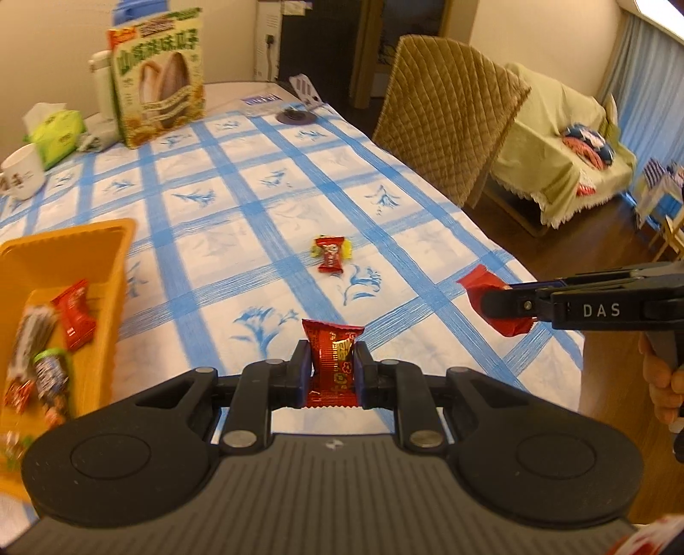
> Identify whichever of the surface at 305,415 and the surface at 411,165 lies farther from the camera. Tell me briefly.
The surface at 411,165, by depth.
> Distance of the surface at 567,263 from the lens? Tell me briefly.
158.2 cm, roughly.
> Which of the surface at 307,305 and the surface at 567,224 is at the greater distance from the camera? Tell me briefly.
Probably the surface at 567,224.
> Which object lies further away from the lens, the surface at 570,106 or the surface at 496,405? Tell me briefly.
The surface at 570,106, it's more distant.
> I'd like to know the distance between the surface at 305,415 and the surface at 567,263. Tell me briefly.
My estimate is 199.8 cm.
